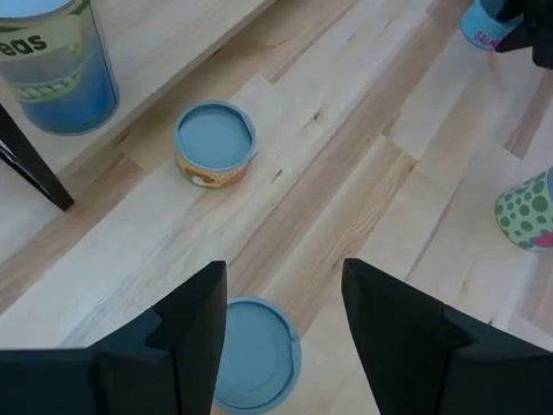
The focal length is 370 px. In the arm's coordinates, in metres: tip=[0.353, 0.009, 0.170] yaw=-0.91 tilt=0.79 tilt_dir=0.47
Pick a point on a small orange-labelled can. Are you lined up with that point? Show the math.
Small orange-labelled can: at (214, 142)
Going straight down, the gripper lands at: (218, 336)
Gap right in the image: about -0.011 m
Gap up in the image: about 0.145 m
Image right, in the arm's axes = (cos(yaw), sin(yaw)) = (cos(-0.91), sin(-0.91)) = (0.614, -0.790)
Image up, in the arm's axes = (-sin(yaw), cos(yaw)) = (0.790, 0.614)
Move = gap right * image right + gap up * image up = -0.011 * (0.614, -0.790) + 0.145 * (0.790, 0.614) = (0.108, 0.098) m
New position = tip + move = (0.353, 0.009) + (0.108, 0.098) = (0.461, 0.107) m
Length of the move = sqrt(0.108^2 + 0.098^2) = 0.146 m
Lined up (within 0.02 m)? 0.146 >= 0.02, so no
